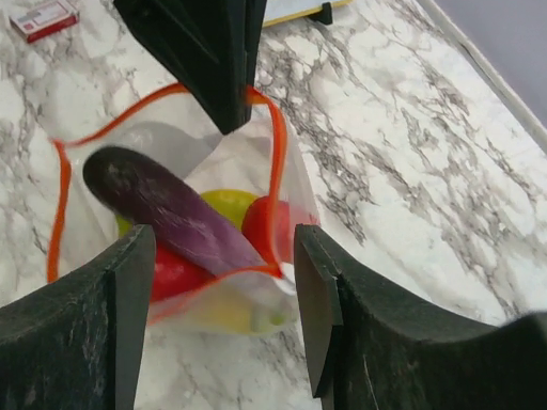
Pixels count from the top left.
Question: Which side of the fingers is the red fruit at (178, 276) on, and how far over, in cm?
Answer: 2.8 centimetres to the left

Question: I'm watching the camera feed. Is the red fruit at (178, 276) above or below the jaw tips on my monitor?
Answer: below

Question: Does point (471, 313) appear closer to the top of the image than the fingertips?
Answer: no

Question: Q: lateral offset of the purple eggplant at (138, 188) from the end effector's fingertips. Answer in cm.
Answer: 4.8 centimetres to the left

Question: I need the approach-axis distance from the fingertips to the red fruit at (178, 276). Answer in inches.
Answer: 1.2 inches

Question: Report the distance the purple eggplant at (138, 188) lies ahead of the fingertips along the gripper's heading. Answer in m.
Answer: 0.065 metres

